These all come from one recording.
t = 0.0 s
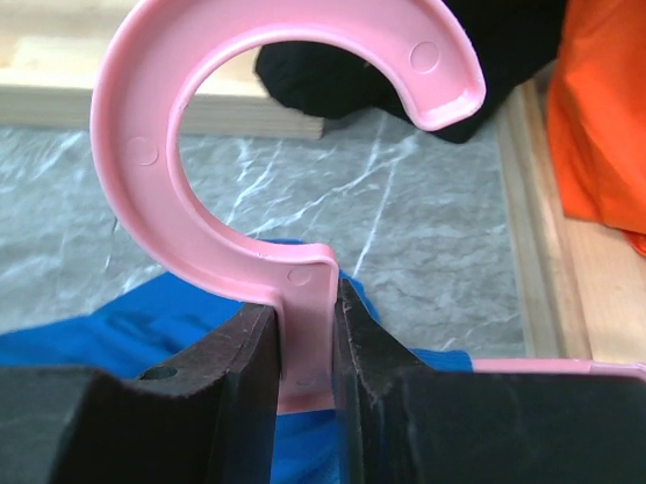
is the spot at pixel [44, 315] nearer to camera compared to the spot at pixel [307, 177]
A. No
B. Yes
B
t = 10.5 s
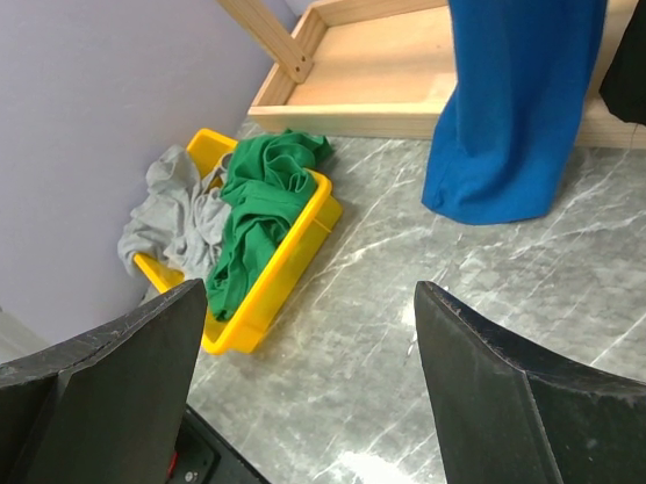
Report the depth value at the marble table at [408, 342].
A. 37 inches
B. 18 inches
B
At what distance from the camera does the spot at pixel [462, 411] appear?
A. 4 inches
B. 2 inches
A
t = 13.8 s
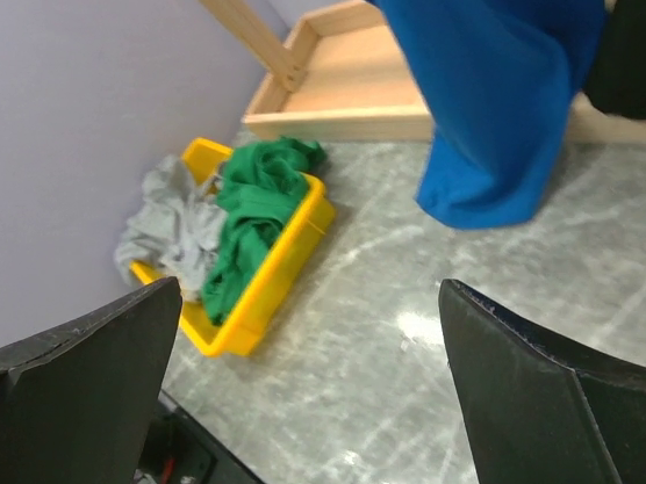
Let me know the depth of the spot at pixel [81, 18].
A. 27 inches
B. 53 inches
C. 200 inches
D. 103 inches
A
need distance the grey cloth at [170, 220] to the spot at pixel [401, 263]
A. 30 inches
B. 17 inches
B
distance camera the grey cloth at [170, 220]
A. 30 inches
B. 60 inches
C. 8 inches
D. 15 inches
A
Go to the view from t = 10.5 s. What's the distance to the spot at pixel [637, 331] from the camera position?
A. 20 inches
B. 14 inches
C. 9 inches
B
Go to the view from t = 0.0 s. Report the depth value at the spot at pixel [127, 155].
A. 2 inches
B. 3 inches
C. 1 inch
B
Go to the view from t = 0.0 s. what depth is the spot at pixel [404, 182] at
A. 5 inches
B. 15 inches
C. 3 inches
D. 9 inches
B
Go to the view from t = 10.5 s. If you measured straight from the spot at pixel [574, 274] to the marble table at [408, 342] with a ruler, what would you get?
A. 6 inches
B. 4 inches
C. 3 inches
A
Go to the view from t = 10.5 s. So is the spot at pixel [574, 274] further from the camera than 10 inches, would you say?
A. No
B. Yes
B
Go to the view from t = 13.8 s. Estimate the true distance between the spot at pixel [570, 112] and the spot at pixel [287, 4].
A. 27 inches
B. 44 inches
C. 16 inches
A
